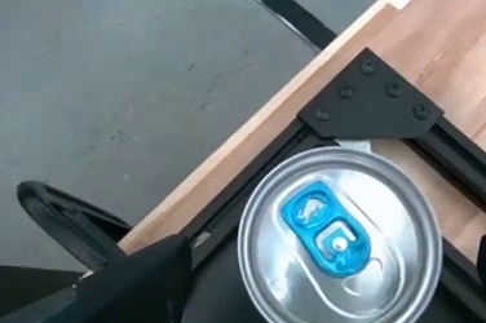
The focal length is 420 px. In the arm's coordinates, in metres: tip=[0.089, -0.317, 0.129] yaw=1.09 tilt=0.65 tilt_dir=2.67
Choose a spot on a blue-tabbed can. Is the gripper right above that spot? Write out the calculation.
Blue-tabbed can: at (339, 246)
Spot straight below the gripper: (335, 251)
Error right in the image ≈ 0.000 m
Error up in the image ≈ 0.001 m
Image right, in the arm's axes = (cos(yaw), sin(yaw)) = (cos(1.09), sin(1.09)) = (0.462, 0.887)
Image up, in the arm's axes = (-sin(yaw), cos(yaw)) = (-0.887, 0.462)
Move = error right · image right + error up · image up = 0.000 · (0.462, 0.887) + 0.001 · (-0.887, 0.462) = (-0.001, 0.000) m
Target = tip + move = (0.089, -0.317) + (-0.001, 0.000) = (0.088, -0.317) m
Length of the move = √((-0.001)² + 0.000²) = 0.001 m
Lined up (within 0.02 m)? 0.001 < 0.02, so yes
